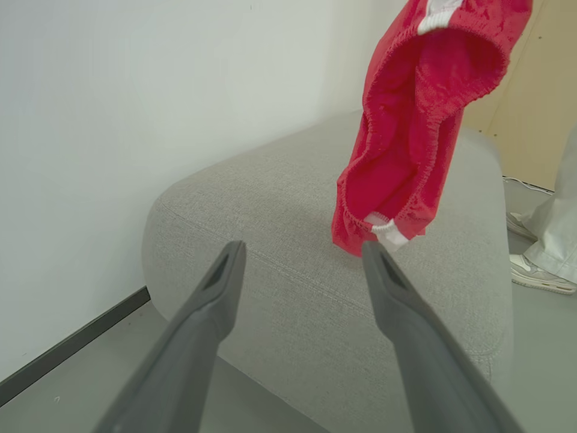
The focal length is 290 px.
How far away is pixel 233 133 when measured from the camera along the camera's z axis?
0.71 meters

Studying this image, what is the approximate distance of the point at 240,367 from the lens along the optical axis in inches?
17.27

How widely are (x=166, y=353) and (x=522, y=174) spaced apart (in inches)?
78.64

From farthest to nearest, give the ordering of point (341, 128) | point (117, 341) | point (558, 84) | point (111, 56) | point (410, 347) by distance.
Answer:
point (558, 84), point (341, 128), point (117, 341), point (111, 56), point (410, 347)

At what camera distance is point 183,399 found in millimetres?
61

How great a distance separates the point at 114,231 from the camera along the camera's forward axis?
0.56 meters

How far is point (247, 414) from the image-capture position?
51.0cm

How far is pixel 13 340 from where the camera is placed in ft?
1.55

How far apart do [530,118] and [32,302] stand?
202.9 centimetres

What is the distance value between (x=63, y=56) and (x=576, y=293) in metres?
1.44

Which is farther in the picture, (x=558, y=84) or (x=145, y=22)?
(x=558, y=84)

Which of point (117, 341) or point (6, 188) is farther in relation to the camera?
point (117, 341)

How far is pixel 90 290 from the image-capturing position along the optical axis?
563 mm

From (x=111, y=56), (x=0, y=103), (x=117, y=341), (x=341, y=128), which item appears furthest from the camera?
(x=341, y=128)

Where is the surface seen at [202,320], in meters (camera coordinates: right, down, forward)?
(-0.022, 0.027, 0.076)

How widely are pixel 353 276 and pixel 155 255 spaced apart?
0.30 meters

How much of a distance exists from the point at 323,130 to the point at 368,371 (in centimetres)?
56.6

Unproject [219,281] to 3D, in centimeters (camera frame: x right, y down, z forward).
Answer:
(-2.0, 1.9, 8.9)

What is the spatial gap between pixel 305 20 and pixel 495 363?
2.652ft

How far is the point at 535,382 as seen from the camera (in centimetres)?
60.4

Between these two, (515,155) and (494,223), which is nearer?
(494,223)

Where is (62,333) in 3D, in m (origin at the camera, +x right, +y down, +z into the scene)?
(-0.415, 0.215, 0.547)

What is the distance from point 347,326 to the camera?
31.4cm
